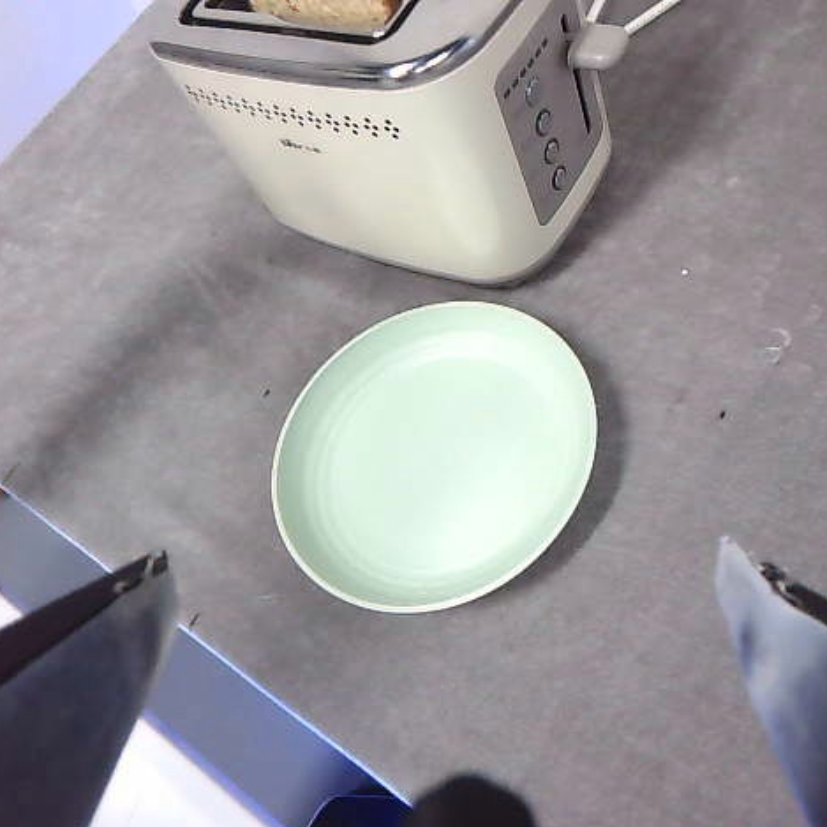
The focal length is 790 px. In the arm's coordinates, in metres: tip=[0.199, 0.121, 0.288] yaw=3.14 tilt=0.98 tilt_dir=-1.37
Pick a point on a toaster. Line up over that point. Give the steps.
Toaster: at (434, 141)
Going straight down, the gripper lands at: (623, 809)
Offset right in the picture ≈ -0.047 m
Offset up in the picture ≈ 0.288 m
Picture right, in the arm's axes = (cos(yaw), sin(yaw)) = (cos(3.14), sin(3.14)) = (-1.000, 0.002)
Picture up, in the arm's axes = (-sin(yaw), cos(yaw)) = (-0.002, -1.000)
Move = offset right · picture right + offset up · picture up = -0.047 · (-1.000, 0.002) + 0.288 · (-0.002, -1.000) = (0.046, -0.288) m
Goal = tip + move = (0.199, 0.121) + (0.046, -0.288) = (0.245, -0.167) m
Distance to move = √(0.046² + (-0.288)²) = 0.292 m
Lined up before moving (within 0.02 m)? 0.292 ≥ 0.02, so no
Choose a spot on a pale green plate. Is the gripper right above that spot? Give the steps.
Pale green plate: at (434, 459)
Going straight down, the gripper lands at: (623, 809)
Offset right in the picture ≈ -0.089 m
Offset up in the picture ≈ 0.190 m
Picture right, in the arm's axes = (cos(yaw), sin(yaw)) = (cos(3.14), sin(3.14)) = (-1.000, 0.002)
Picture up, in the arm's axes = (-sin(yaw), cos(yaw)) = (-0.002, -1.000)
Move = offset right · picture right + offset up · picture up = -0.089 · (-1.000, 0.002) + 0.190 · (-0.002, -1.000) = (0.089, -0.190) m
Goal = tip + move = (0.199, 0.121) + (0.089, -0.190) = (0.288, -0.069) m
Distance to move = √(0.089² + (-0.190)²) = 0.210 m
Lined up (within 0.02 m)? 0.210 ≥ 0.02, so no
